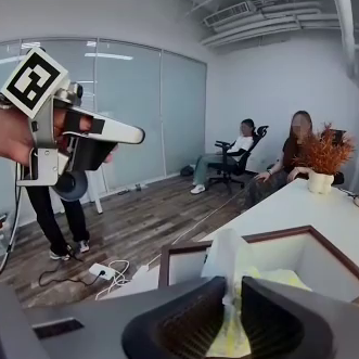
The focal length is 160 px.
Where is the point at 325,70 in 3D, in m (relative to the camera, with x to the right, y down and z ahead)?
(2.022, -1.803, 1.603)

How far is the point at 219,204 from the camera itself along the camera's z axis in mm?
2108

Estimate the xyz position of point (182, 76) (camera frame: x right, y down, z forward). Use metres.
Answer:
(-0.041, -1.988, 3.033)

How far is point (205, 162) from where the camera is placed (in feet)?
8.362

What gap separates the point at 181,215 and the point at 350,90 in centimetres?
299.0

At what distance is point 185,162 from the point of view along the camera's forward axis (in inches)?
140.78

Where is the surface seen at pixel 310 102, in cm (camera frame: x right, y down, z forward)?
(193.7, -131.1, 191.9)

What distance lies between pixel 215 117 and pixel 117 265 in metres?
3.220

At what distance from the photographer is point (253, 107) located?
274.7 centimetres

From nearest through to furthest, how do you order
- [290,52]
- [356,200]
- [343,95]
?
1. [356,200]
2. [343,95]
3. [290,52]

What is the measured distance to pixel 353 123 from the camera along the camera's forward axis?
1437 mm

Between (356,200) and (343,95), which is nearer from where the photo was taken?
(356,200)

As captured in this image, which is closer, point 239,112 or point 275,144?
point 275,144

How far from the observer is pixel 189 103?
3.279 m

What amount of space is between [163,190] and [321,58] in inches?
131.39

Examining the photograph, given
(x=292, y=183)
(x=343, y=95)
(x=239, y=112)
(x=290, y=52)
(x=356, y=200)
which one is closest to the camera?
(x=356, y=200)

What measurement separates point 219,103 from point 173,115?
1.024 metres

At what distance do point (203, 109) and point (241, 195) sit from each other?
7.193 feet

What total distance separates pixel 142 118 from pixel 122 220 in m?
1.733

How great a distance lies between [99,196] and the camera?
271.8 cm

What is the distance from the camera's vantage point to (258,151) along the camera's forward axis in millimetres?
2881

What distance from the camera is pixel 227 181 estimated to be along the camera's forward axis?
8.469 feet

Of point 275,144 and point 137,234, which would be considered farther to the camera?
point 275,144
